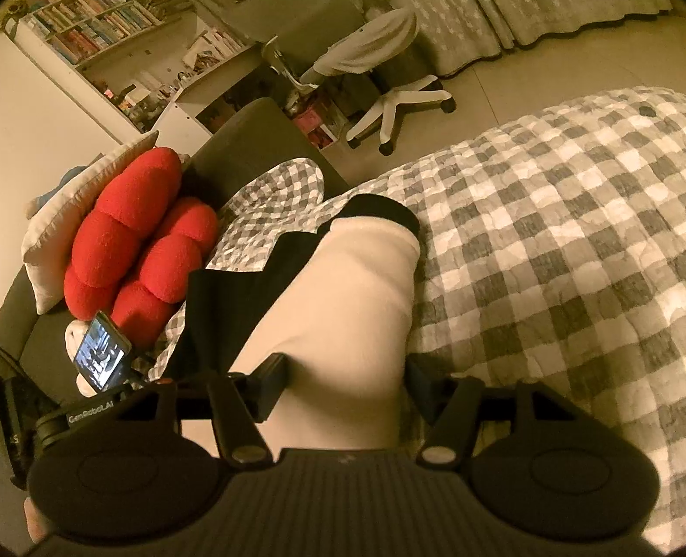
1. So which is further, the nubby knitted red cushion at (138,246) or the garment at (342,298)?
The nubby knitted red cushion is further.
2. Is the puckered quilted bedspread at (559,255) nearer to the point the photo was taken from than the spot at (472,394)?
Nope
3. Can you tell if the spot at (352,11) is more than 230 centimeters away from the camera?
Nope
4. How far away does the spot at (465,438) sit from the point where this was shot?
6.0 centimeters.
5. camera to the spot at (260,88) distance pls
Maybe 155.2 centimeters.
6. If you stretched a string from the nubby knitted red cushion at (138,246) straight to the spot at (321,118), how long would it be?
That's roughly 142.6 centimeters.
